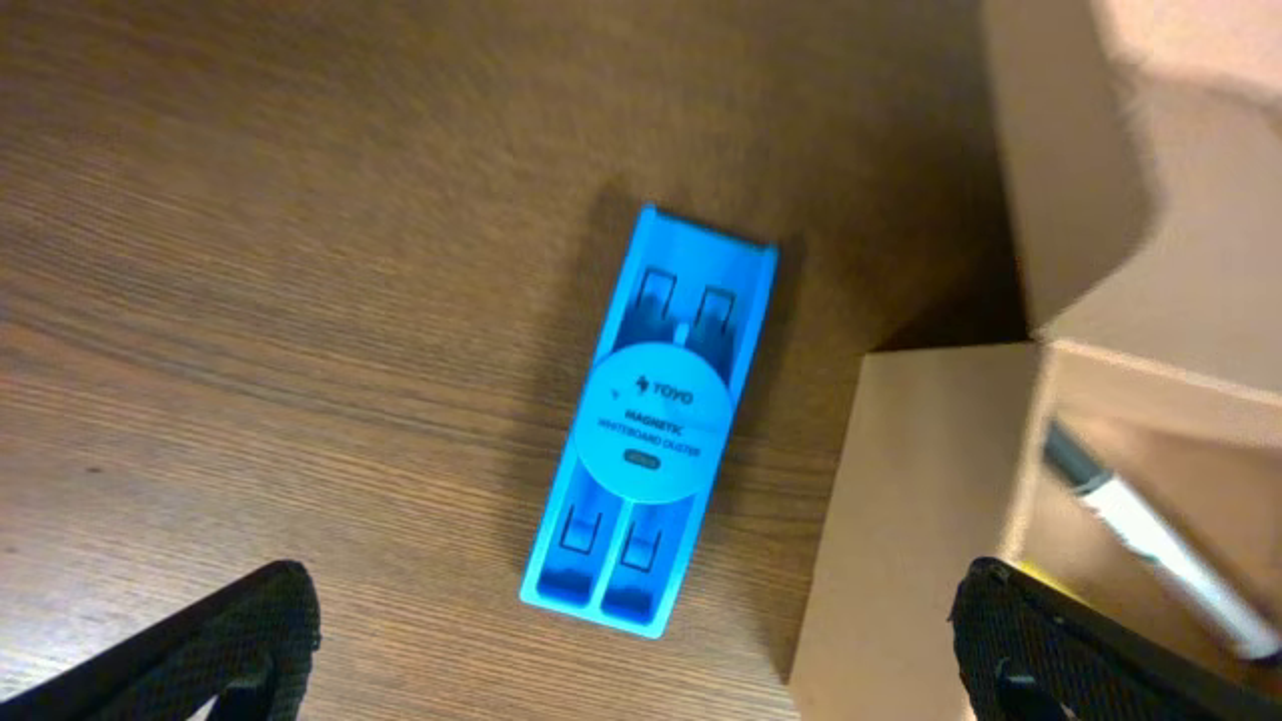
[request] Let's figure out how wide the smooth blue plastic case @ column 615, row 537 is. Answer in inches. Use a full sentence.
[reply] The real width of the smooth blue plastic case @ column 615, row 537 is roughly 2.0 in.
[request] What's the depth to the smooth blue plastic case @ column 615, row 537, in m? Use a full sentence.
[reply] Looking through the camera, the smooth blue plastic case @ column 615, row 537 is about 0.233 m away.
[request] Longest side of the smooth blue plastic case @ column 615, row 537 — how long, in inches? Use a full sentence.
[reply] The true length of the smooth blue plastic case @ column 615, row 537, not its pixel size, is 5.7 in.
